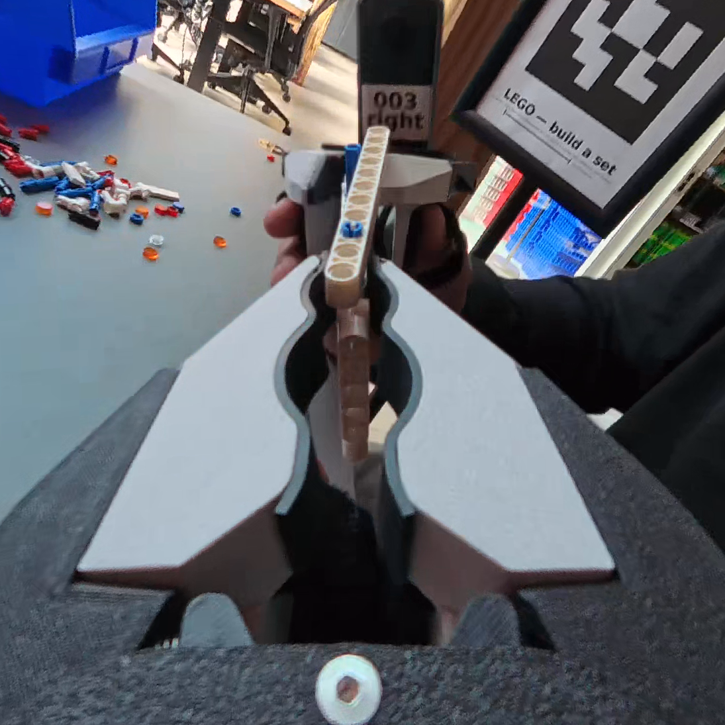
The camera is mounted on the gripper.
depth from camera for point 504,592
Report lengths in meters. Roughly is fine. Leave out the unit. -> 0.07
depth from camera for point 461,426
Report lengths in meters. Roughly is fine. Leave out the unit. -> 0.09
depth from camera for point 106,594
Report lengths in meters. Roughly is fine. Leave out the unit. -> 0.06
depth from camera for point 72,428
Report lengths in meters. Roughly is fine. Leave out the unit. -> 0.19
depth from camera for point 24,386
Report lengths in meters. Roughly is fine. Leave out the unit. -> 0.20
